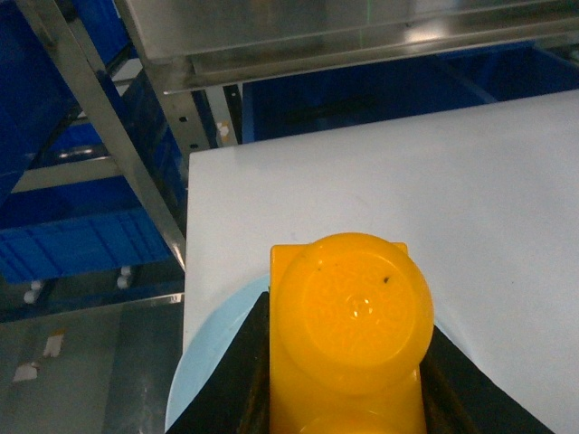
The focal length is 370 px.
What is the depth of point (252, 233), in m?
0.319
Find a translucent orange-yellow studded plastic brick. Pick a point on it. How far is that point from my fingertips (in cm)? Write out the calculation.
Where the fingertips would meet: pixel (326, 309), depth ≈ 10.0 cm
Translucent orange-yellow studded plastic brick: pixel (348, 347), depth ≈ 6.0 cm
Ahead = object depth − fingertip depth = 6.0 − 10.0 = -4.0 cm
Right of the fingertips ≈ 0.0 cm
Down from the fingertips ≈ -0.3 cm
Distance = √(ahead² + right² + down²) = √((-4.0)² + 0.0² + (-0.3)²) = 4.0 cm
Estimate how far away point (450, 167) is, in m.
0.350
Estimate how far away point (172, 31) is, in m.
0.284
